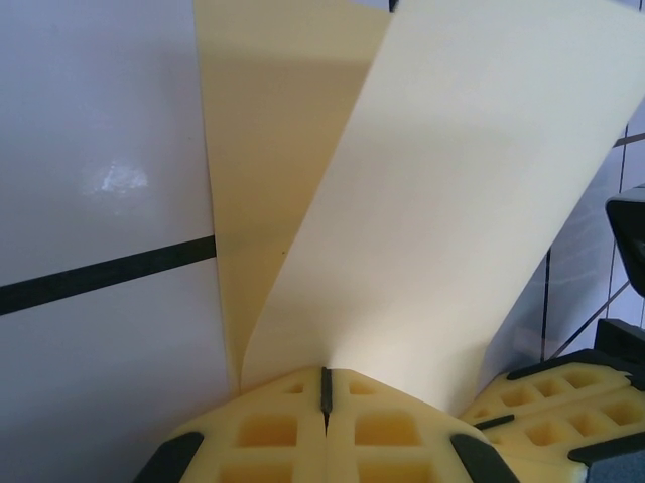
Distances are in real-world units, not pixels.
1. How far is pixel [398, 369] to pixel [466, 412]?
roughly 0.051 m
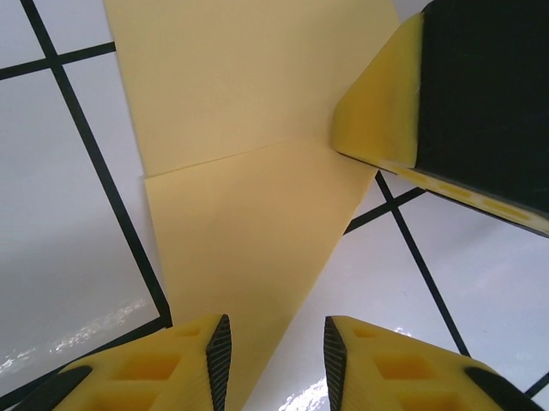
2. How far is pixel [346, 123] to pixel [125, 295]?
roughly 0.096 m
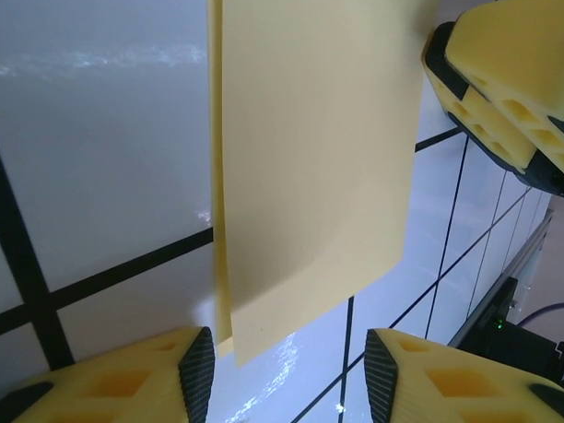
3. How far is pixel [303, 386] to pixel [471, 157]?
roughly 0.155 m
